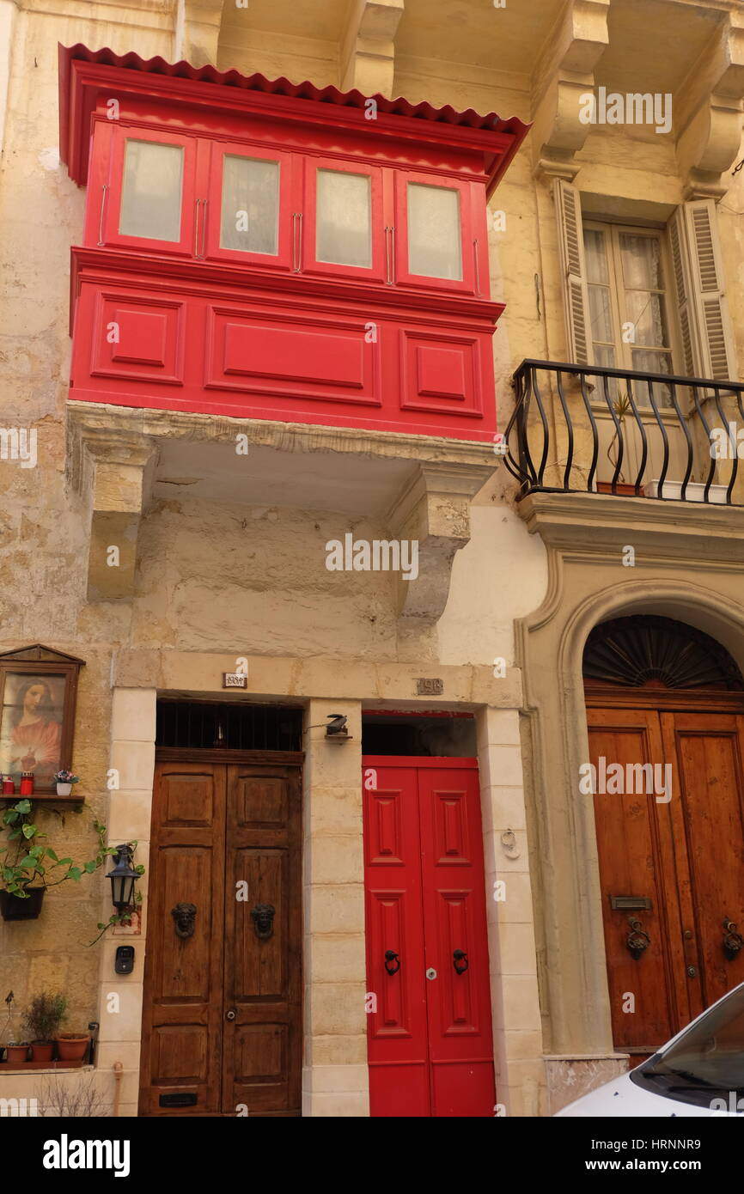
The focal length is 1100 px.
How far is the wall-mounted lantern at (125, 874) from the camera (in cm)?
646.9
